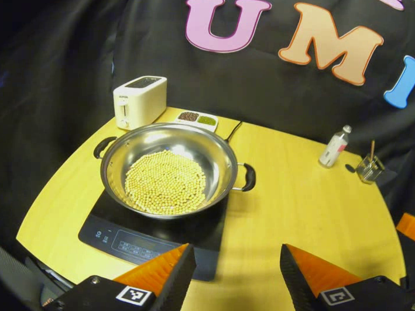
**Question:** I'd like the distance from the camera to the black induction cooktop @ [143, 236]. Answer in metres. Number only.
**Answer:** 0.306

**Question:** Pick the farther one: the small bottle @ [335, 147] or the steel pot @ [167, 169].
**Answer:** small bottle

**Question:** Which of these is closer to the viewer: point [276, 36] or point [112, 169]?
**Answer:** point [112, 169]

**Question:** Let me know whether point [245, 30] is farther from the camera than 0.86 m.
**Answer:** no

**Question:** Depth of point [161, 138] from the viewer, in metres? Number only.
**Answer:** 0.448

